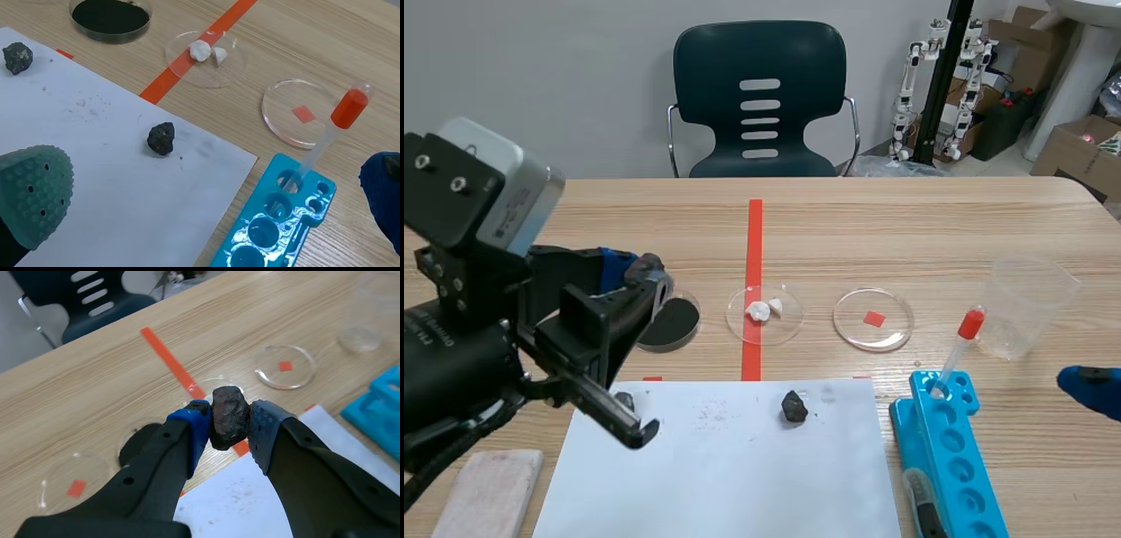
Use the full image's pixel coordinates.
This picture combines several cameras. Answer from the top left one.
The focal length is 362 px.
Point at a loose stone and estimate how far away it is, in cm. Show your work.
Pixel: (15, 56)
Endpoints: (5, 63), (30, 51)
Span in the image = √((30 - 5)² + (63 - 51)²) = 28 px
Real span ≈ 2.5 cm
Depth = focal length · real span / span in the image = 362 · 2.5 / 28 = 32.3 cm
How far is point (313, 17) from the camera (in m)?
0.496
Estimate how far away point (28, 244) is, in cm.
9.3
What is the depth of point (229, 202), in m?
0.315
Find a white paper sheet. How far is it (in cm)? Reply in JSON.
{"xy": [90, 175], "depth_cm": 30.2}
